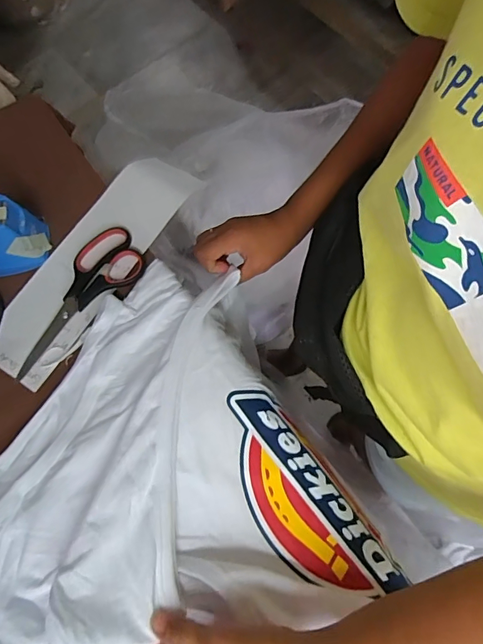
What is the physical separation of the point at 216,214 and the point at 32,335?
515 mm

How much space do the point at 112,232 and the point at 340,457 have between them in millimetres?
535

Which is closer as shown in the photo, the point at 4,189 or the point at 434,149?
the point at 434,149

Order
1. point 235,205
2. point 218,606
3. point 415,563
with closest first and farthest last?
point 218,606
point 415,563
point 235,205

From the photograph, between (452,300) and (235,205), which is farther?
(235,205)

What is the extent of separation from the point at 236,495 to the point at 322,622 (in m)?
0.113

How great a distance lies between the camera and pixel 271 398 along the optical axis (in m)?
0.431

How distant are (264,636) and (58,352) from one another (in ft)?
0.988

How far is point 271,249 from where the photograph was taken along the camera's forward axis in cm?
45.7

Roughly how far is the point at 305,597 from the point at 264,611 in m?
0.035

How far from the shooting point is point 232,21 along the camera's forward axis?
149.4 cm

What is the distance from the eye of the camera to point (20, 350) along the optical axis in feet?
1.392

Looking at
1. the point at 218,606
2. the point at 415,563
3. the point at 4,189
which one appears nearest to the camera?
the point at 218,606

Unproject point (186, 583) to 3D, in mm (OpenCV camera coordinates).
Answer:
(-46, 213, 353)

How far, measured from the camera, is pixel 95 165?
1.472 meters

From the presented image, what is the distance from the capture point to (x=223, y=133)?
3.234ft

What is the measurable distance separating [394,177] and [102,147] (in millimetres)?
893

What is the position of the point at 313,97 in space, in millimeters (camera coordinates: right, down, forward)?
(263, -826, 1527)

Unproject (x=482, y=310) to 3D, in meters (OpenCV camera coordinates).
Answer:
(0.115, -0.006, 0.205)

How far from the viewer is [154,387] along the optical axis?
39.1 cm

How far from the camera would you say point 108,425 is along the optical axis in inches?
15.18

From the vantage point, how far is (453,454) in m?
0.294

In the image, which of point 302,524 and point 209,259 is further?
point 209,259
